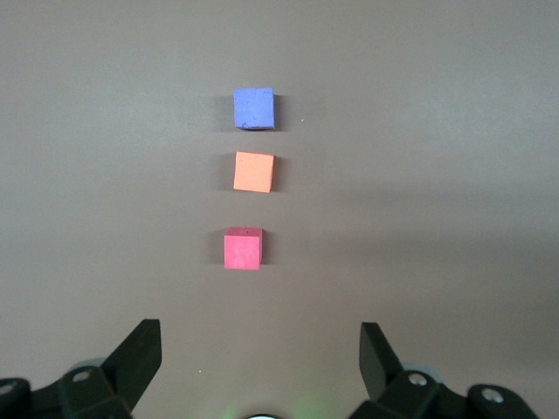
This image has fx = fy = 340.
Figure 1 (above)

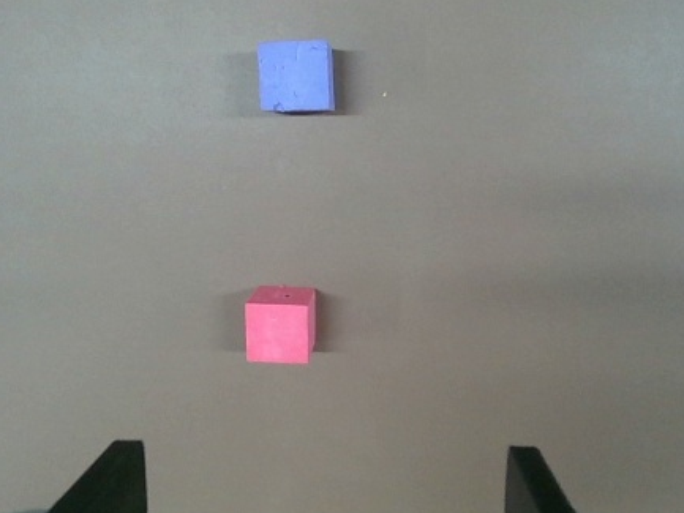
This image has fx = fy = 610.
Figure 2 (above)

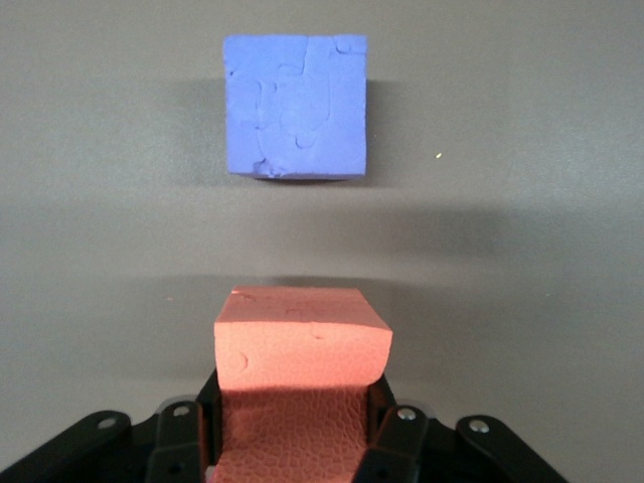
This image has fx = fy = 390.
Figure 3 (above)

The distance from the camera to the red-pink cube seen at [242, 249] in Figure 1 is 574 mm.
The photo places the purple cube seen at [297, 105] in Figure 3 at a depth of 169 mm.
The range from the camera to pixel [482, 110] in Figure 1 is 581 mm.
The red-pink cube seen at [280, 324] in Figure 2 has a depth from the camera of 584 mm.
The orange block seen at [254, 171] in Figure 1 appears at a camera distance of 548 mm.
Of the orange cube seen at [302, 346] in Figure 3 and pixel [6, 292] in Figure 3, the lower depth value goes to the orange cube seen at [302, 346] in Figure 3.
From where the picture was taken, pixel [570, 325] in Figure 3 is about 239 mm away.
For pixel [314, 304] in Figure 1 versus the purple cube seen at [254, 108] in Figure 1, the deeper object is pixel [314, 304] in Figure 1.
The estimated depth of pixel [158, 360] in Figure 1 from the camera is 153 mm.
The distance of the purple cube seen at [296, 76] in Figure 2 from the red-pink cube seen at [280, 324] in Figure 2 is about 228 mm.
